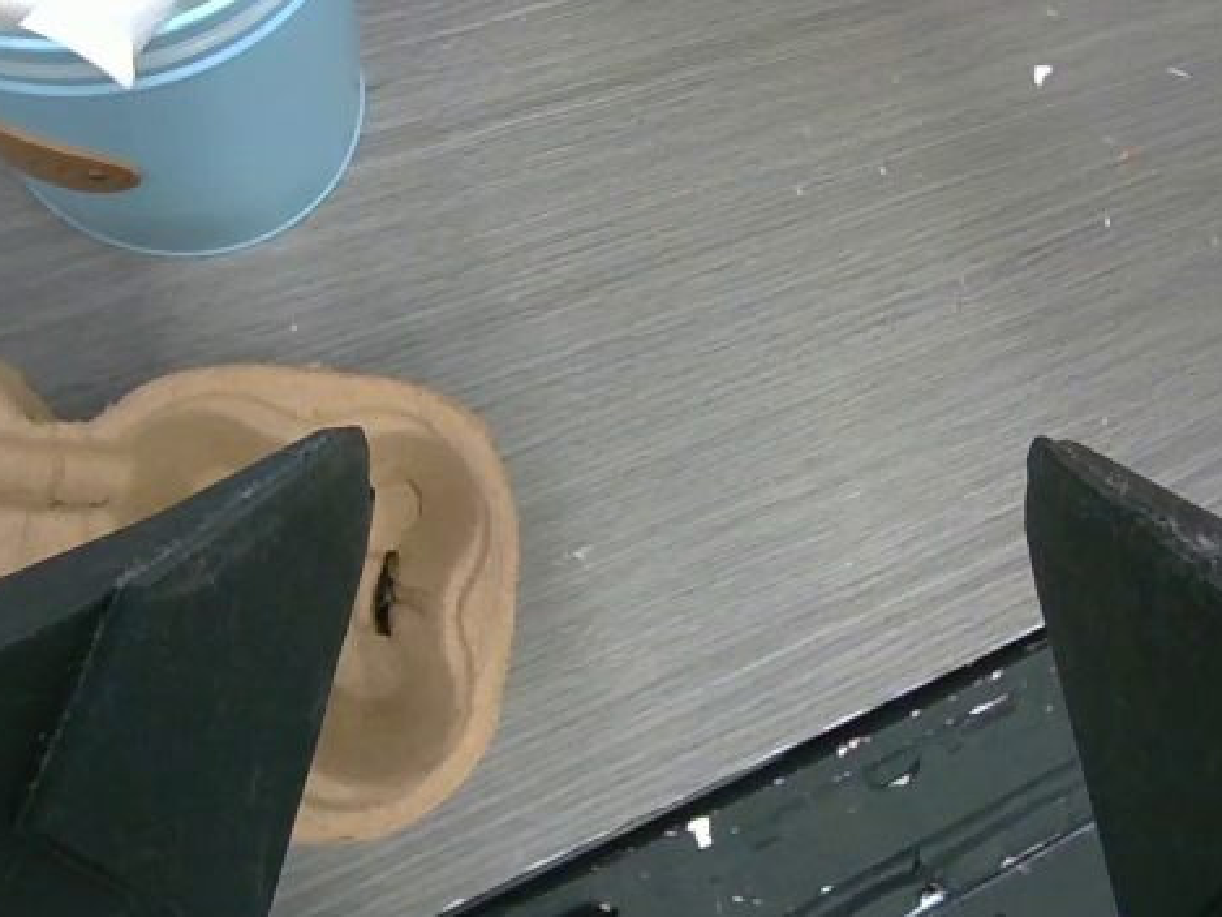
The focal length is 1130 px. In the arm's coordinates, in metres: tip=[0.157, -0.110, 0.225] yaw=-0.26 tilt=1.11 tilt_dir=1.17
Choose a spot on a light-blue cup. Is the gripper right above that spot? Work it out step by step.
Light-blue cup: pixel (212, 149)
Spot straight below the gripper: (508, 518)
Error right in the image ≈ -0.082 m
Error up in the image ≈ 0.079 m
Image right, in the arm's axes = (cos(yaw), sin(yaw)) = (cos(-0.26), sin(-0.26)) = (0.966, -0.257)
Image up, in the arm's axes = (-sin(yaw), cos(yaw)) = (0.257, 0.966)
Move = error right × image right + error up × image up = -0.082 × (0.966, -0.257) + 0.079 × (0.257, 0.966) = (-0.059, 0.097) m
New position = tip + move = (0.157, -0.110) + (-0.059, 0.097) = (0.098, -0.013) m
Length of the move = √((-0.059)² + 0.097²) = 0.114 m
Lined up (within 0.02 m)? 0.114 ≥ 0.02, so no
